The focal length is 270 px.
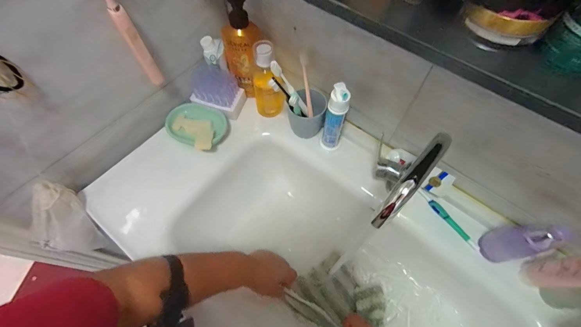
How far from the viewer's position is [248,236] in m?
0.63

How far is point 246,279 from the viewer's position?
0.46m

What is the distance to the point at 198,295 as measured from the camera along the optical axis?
1.345ft

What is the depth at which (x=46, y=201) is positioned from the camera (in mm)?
491

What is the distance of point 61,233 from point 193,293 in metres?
0.33

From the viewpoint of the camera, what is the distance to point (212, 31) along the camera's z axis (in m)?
0.61

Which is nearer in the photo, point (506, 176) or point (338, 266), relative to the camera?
point (506, 176)

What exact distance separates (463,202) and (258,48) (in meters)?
0.49

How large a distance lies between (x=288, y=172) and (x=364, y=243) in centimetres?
24.3

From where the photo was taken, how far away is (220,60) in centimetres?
59.9

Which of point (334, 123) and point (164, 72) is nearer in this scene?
point (334, 123)

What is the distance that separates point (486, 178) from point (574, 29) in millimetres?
280

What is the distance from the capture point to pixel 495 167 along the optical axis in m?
0.43

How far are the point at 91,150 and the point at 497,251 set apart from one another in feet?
2.62

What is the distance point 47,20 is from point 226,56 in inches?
11.51

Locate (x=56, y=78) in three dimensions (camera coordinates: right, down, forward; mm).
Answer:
(-384, -140, 448)

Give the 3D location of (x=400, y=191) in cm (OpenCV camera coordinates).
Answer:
(13.2, 3.4, 32.8)

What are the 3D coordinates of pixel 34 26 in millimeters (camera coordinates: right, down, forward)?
(-366, -196, 389)

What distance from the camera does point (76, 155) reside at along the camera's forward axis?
1.785ft

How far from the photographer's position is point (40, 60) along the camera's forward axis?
1.368ft
